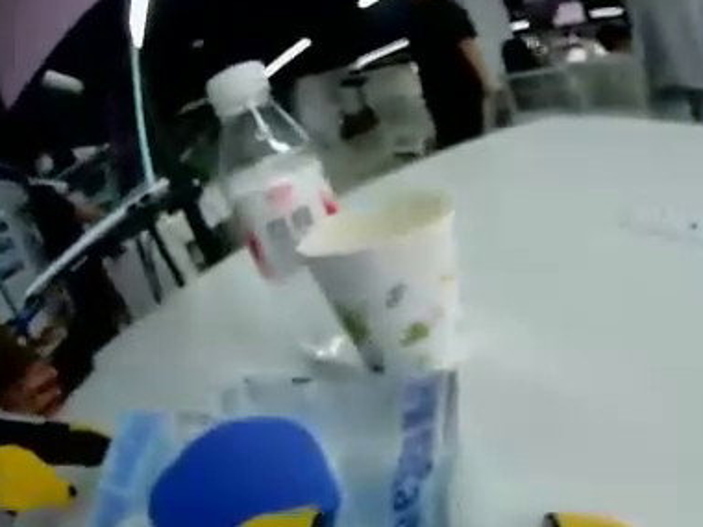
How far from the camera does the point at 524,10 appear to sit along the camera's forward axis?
2671mm

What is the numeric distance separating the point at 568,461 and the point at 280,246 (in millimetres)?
165

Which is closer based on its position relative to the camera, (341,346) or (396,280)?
(396,280)

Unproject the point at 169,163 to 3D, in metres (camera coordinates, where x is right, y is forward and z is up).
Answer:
(-0.299, 0.579, 0.172)

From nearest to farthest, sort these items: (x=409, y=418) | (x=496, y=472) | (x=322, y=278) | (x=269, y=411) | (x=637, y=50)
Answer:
1. (x=496, y=472)
2. (x=409, y=418)
3. (x=322, y=278)
4. (x=269, y=411)
5. (x=637, y=50)

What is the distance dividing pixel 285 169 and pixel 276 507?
0.155 m

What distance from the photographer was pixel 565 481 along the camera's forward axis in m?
0.108

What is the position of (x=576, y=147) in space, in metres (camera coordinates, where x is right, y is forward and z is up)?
(0.331, 0.519, 0.197)

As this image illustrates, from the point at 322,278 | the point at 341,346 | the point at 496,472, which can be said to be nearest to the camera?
the point at 496,472

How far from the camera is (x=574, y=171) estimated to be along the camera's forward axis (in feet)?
1.343

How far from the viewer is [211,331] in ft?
1.141

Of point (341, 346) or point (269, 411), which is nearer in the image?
point (269, 411)

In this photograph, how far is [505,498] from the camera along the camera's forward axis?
0.112 m

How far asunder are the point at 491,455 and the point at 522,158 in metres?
0.495

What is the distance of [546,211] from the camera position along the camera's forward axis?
0.323m

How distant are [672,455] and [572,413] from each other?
4.7 cm

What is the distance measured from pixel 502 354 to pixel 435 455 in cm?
8.1

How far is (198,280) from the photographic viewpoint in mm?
532

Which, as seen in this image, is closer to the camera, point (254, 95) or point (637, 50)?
point (254, 95)

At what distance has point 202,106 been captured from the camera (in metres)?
4.595

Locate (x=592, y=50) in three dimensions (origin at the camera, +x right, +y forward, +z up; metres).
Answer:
(1.791, 2.427, 1.873)

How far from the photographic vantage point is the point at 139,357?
14.79 inches

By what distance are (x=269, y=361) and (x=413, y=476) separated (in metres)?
0.163
